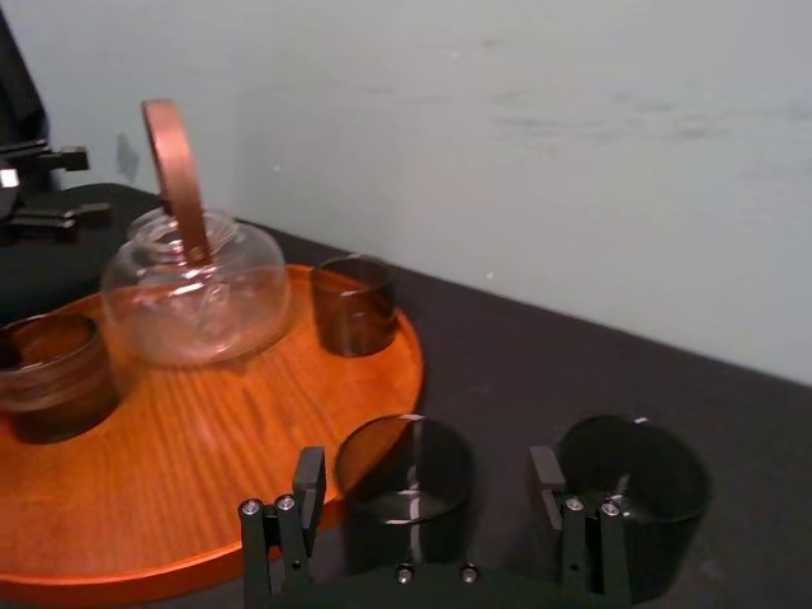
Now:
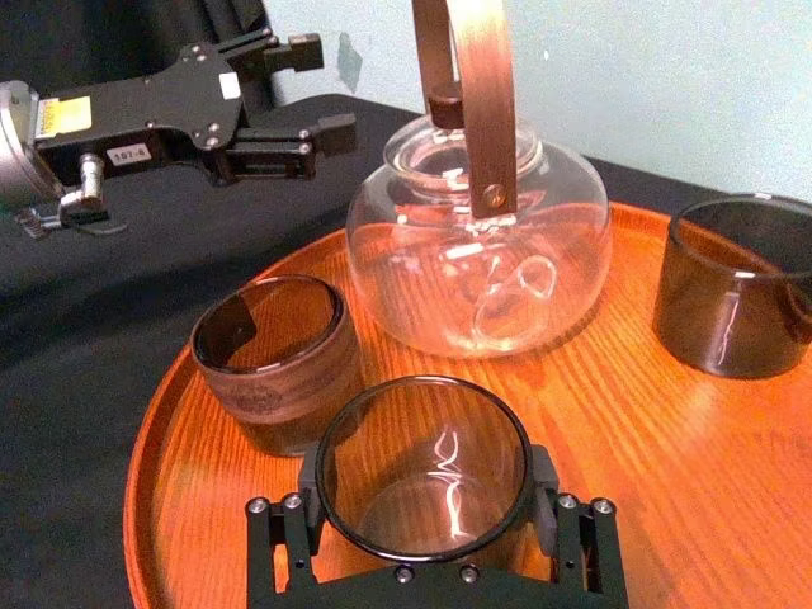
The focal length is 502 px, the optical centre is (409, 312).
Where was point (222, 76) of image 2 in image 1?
[3, 171]
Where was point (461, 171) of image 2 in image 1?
[180, 241]
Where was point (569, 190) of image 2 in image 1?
[256, 252]
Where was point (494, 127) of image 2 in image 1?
[189, 214]
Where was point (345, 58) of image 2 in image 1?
[124, 156]
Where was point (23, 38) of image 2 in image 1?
out of view
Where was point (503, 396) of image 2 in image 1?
[219, 384]
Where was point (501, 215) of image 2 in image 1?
[204, 265]
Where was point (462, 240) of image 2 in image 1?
[182, 284]
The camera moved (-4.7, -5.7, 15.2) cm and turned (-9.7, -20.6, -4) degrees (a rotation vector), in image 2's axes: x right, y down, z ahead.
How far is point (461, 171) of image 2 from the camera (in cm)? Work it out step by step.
Same point in image 1: (180, 241)
Lens distortion: small
Corrected for the turn = (180, 241) rotated by (9.7, 20.6, 4) degrees = (378, 152)
Parallax in x = 378 − 461 = -83 px
Pixels from centre = 378 − 409 = -31 px
Depth = (focal length × move right − pixels from centre × move ahead) ÷ parallax = (502 × (-4.7) − (-31) × 15.2) ÷ (-83) = (-2359.4 − (-471.2)) ÷ (-83) = -1888.2 ÷ (-83) = 22.7 cm
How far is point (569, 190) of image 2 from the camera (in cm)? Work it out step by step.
Same point in image 1: (256, 252)
Lens distortion: small
Corrected for the turn = (256, 252) rotated by (9.7, 20.6, 4) degrees = (447, 162)
Parallax in x = 447 − 569 = -122 px
Pixels from centre = 447 − 409 = 38 px
Depth = (focal length × move right − pixels from centre × move ahead) ÷ parallax = (502 × (-4.7) − 38 × 15.2) ÷ (-122) = (-2359.4 − 577.6) ÷ (-122) = -2937 ÷ (-122) = 24.1 cm
